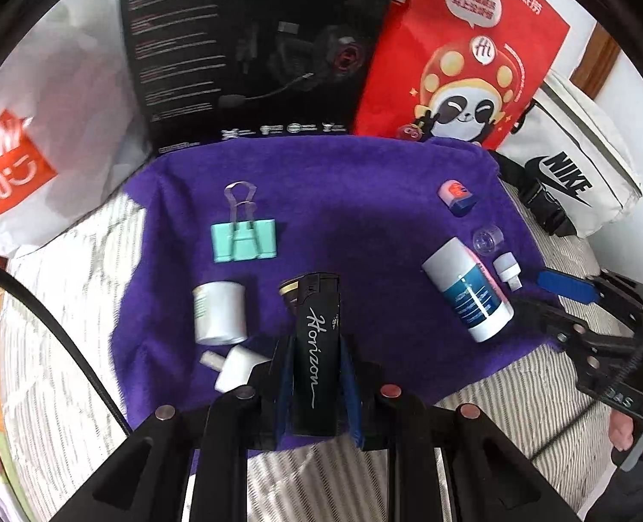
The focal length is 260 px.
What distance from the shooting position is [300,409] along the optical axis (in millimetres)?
102

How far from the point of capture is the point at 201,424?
6.5 cm

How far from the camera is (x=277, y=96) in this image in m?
0.200

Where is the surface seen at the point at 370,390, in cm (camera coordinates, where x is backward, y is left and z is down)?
(-7.8, -1.6, 4.2)

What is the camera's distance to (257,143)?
193 mm

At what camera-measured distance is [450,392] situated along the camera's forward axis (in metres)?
0.155

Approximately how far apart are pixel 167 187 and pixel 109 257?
0.081 meters

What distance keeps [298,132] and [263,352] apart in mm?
207

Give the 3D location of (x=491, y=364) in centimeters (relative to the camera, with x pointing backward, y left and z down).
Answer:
(-16.0, -13.1, 7.7)

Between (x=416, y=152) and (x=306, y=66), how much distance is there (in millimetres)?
130

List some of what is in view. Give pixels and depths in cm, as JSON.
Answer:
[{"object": "black box", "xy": [251, 55], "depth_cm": 15.6}, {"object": "purple towel", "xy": [354, 200], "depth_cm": 21.9}, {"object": "teal binder clip", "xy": [244, 241], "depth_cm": 17.2}]

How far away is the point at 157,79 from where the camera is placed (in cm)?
14.2

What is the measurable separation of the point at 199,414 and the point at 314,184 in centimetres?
19.1

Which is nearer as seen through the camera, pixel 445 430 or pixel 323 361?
pixel 445 430

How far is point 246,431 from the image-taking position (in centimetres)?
6.4

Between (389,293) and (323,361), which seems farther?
(389,293)

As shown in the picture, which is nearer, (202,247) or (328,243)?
(202,247)

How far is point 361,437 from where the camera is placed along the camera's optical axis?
0.212 feet
